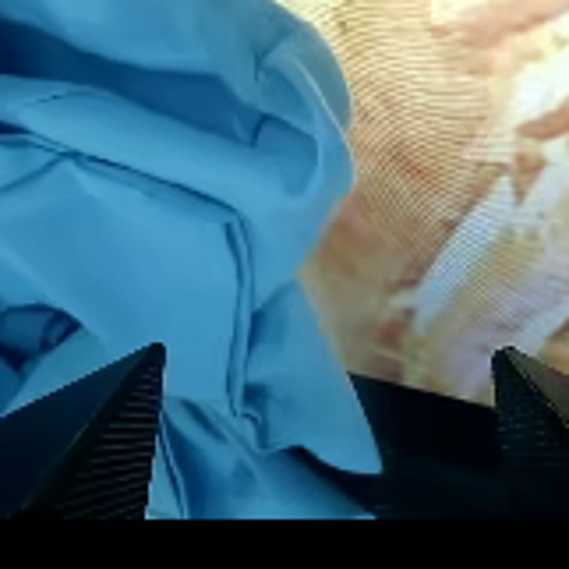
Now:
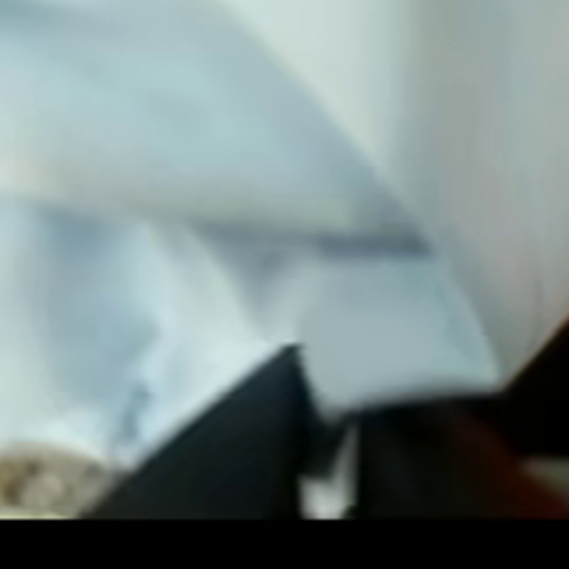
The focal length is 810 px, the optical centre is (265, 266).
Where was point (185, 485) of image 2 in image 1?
on the gripper
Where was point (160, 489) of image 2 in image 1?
on the gripper
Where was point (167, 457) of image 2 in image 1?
on the gripper
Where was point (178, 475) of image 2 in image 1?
on the gripper
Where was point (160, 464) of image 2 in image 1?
on the gripper
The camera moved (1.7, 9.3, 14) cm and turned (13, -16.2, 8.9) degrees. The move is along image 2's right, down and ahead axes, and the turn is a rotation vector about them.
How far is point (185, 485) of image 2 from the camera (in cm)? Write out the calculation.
In image 1: it moves with the camera, so can't triangulate
Depth ≈ 11.0 cm
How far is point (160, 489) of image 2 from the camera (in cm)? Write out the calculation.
In image 1: it moves with the camera, so can't triangulate
Depth ≈ 11.0 cm
